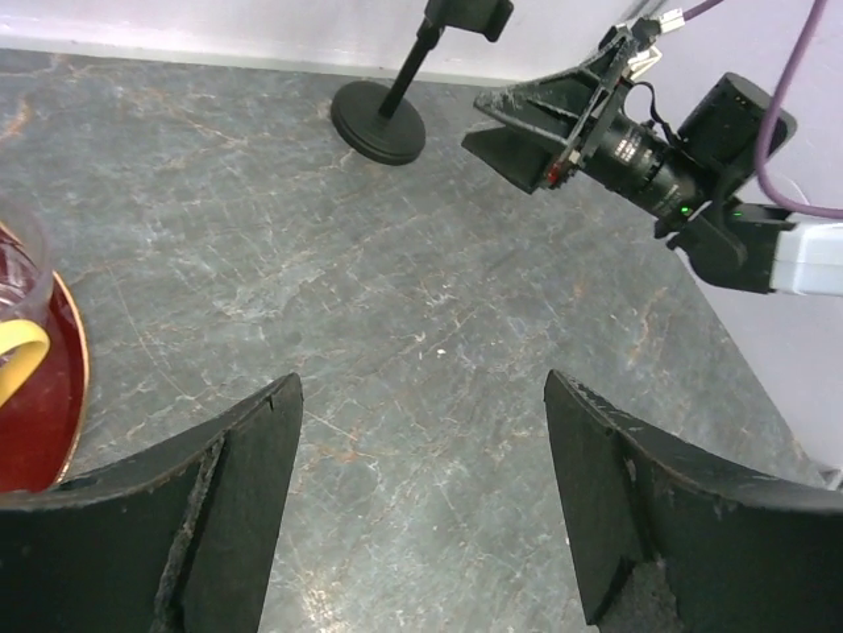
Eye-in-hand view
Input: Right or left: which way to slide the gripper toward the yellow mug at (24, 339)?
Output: left
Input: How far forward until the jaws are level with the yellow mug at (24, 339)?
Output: ~0.069 meters
